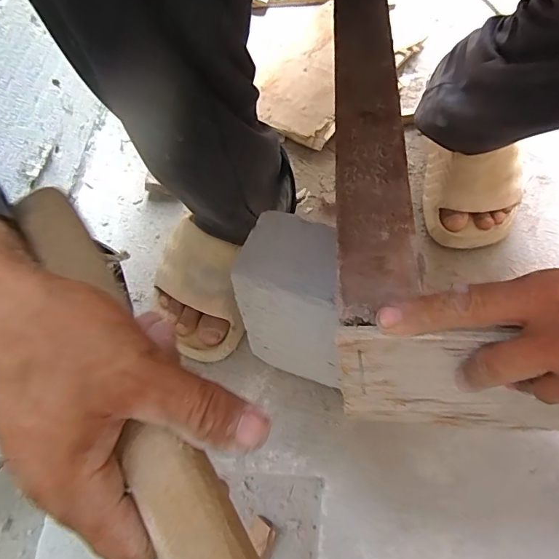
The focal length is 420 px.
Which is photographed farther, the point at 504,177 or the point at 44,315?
the point at 504,177

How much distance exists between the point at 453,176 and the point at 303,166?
8.50 inches

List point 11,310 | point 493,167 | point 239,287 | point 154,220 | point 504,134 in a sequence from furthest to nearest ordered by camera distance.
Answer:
point 154,220 → point 493,167 → point 504,134 → point 239,287 → point 11,310

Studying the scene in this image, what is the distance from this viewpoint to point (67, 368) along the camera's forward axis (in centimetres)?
16.4

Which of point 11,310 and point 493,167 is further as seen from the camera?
point 493,167

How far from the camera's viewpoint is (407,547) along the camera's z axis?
405 millimetres

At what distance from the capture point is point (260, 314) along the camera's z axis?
1.216 feet

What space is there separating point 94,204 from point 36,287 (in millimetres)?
486

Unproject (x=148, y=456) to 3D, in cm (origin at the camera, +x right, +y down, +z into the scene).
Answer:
(-5.5, 7.5, 18.1)

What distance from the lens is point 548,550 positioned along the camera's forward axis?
404 mm

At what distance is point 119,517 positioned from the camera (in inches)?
6.85

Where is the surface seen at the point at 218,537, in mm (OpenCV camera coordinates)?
(-24, 101, 166)

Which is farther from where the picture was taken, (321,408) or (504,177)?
(504,177)

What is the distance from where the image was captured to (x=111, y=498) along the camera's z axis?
173mm

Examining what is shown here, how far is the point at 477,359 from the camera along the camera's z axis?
22.9 centimetres

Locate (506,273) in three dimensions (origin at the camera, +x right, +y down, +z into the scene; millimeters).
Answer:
(304, -8, 549)

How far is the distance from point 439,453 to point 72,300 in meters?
0.407

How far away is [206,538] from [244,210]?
290mm

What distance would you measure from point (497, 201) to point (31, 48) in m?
0.592

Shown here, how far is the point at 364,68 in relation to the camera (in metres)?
0.341

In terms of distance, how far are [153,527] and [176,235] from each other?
0.374m

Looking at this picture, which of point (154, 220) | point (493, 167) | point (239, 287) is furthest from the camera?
point (154, 220)

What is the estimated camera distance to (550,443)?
17.59 inches
